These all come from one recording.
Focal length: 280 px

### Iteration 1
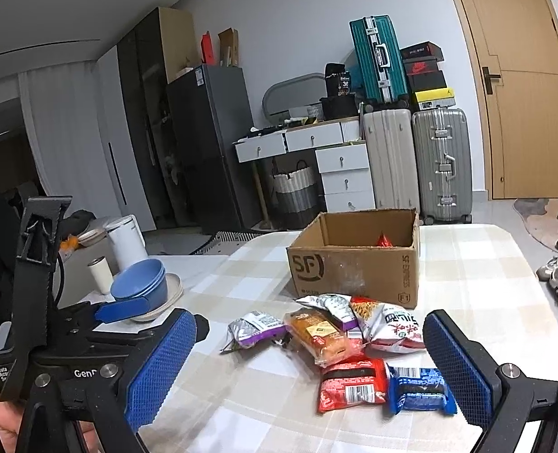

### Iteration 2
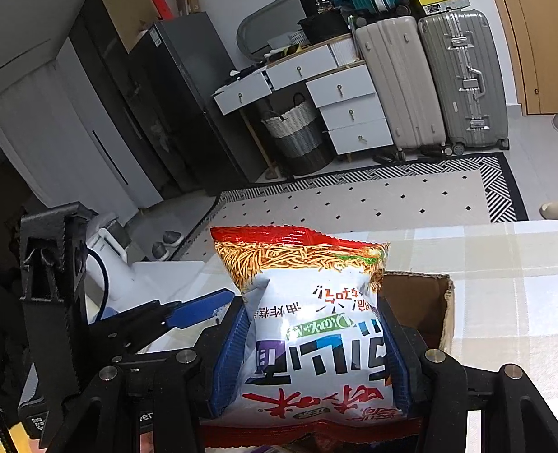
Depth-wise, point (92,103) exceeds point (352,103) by 1.02 m.
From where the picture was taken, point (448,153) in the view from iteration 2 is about 1.29 m away.
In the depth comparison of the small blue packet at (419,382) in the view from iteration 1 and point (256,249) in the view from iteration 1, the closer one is the small blue packet at (419,382) in the view from iteration 1.
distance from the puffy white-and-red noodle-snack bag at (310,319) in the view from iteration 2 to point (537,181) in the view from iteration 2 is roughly 1.43 m
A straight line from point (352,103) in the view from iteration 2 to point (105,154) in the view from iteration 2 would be 3.04 m long.
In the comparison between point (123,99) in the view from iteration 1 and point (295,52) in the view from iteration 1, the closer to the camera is point (295,52) in the view from iteration 1.
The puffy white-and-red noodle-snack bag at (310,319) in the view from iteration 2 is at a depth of 0.09 m.
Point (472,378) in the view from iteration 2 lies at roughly 0.06 m from the camera.
